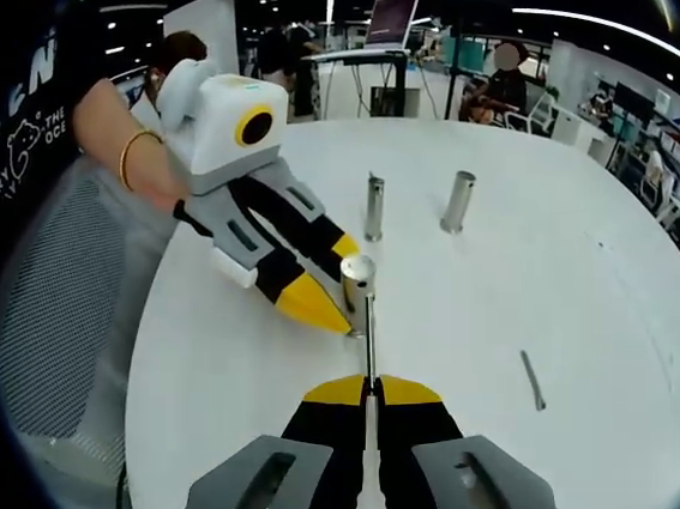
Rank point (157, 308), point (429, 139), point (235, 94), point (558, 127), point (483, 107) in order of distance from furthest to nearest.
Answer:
point (558, 127)
point (483, 107)
point (429, 139)
point (157, 308)
point (235, 94)

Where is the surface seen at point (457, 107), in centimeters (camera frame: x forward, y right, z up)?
(173.8, 97.3, 127.8)

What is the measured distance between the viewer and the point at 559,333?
154 mm

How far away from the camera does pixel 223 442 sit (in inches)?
4.72

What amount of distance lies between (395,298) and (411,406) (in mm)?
125

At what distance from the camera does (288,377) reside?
6.08 inches

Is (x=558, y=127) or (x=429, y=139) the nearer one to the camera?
(x=429, y=139)

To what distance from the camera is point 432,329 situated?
0.570 feet

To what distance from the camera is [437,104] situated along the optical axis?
1726 mm

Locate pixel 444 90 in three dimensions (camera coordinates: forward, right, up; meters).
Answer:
(1.618, 0.811, 1.346)

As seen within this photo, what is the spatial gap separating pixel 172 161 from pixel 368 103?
6.701 feet

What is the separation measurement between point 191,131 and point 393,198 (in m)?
0.232

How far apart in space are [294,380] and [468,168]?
38.1 cm

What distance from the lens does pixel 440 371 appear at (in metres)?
0.150

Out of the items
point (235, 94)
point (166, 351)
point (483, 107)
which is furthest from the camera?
point (483, 107)

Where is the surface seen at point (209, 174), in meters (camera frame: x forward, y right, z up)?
(0.130, -0.077, 0.047)

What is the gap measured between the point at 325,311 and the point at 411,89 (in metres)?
2.163

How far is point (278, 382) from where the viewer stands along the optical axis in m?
0.152

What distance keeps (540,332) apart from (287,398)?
0.679 feet

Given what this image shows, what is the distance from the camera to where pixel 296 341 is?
0.174 meters

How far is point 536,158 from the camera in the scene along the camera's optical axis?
0.421m

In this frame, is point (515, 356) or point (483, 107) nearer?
point (515, 356)

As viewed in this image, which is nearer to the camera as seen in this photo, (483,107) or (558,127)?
(483,107)
